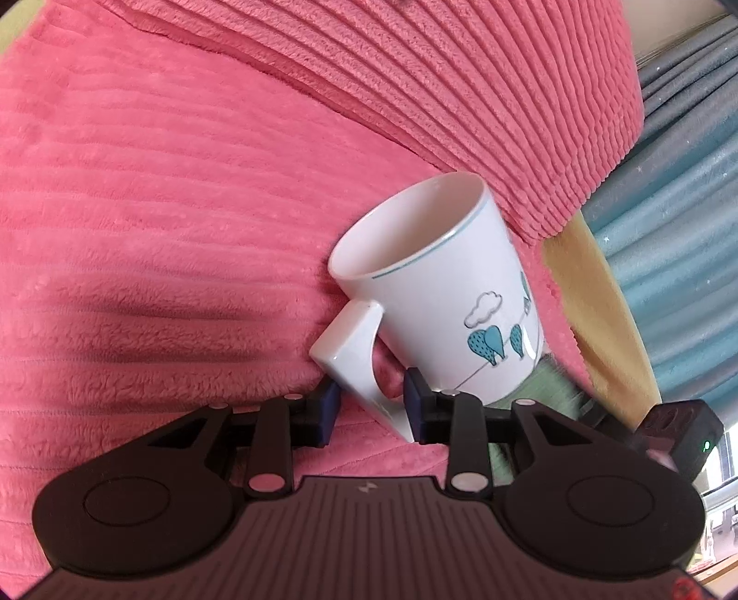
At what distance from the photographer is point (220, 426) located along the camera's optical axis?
0.260 ft

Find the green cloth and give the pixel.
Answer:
(549, 393)

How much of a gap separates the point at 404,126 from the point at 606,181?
0.68 m

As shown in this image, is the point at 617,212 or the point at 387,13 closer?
the point at 387,13

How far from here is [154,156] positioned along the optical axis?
126 mm

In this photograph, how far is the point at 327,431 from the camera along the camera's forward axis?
3.98 inches

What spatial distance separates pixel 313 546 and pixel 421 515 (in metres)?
0.02

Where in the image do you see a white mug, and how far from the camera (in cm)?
(443,296), 12.4 cm

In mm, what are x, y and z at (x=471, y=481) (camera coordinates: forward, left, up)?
(61, -21, -36)

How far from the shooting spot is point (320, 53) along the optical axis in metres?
0.22

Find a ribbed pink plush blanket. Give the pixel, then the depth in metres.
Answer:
[185,208], 0.129 metres

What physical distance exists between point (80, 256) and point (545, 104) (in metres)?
0.46

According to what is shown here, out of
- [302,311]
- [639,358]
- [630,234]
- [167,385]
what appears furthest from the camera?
[630,234]

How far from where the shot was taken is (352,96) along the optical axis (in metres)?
0.27

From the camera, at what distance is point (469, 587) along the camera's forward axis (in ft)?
0.12

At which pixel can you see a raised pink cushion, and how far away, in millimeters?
(461, 83), 281 millimeters

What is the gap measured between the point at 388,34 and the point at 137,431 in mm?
302

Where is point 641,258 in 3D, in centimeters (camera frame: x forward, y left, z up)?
(62.6, -64.5, 10.6)

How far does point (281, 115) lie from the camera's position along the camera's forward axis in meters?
0.21

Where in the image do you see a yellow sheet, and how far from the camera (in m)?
(595, 296), 0.627 m

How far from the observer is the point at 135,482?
5.2cm

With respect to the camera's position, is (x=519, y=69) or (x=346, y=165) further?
(x=519, y=69)
